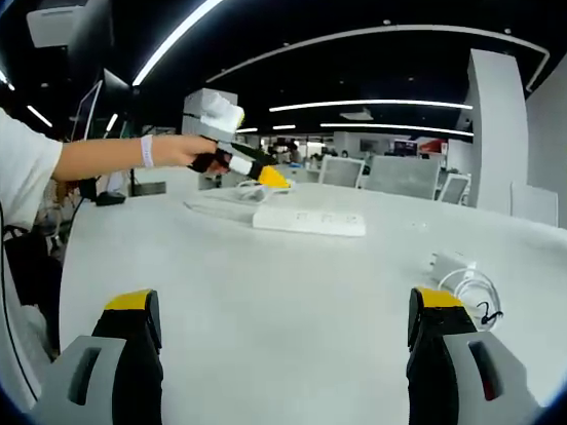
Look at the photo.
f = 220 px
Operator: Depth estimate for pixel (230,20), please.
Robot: 200.2 centimeters.
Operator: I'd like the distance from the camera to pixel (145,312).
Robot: 7.5 centimeters.
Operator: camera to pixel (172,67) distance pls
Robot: I'd estimate 327.1 centimeters.
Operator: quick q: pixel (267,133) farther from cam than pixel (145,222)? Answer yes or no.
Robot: Yes
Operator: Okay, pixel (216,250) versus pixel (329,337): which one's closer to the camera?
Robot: Pixel (329,337) is closer.
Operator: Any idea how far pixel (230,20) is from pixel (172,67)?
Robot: They're about 205.2 centimeters apart.
